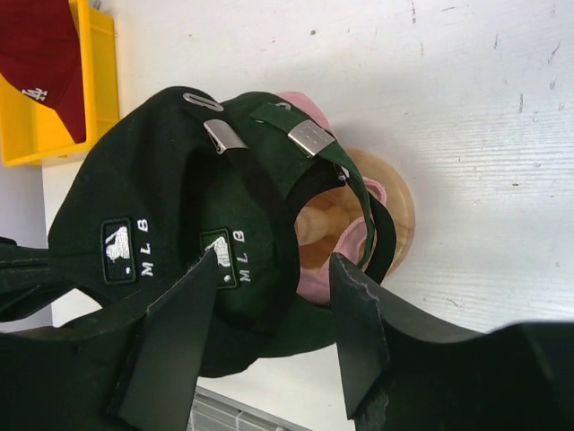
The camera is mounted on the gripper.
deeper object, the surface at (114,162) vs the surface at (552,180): surface at (552,180)
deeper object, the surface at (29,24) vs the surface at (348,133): surface at (29,24)
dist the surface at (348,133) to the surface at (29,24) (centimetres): 55.8
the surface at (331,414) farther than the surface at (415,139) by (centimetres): 7.4
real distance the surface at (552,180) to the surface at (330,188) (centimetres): 21.9
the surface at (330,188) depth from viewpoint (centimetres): 19.7
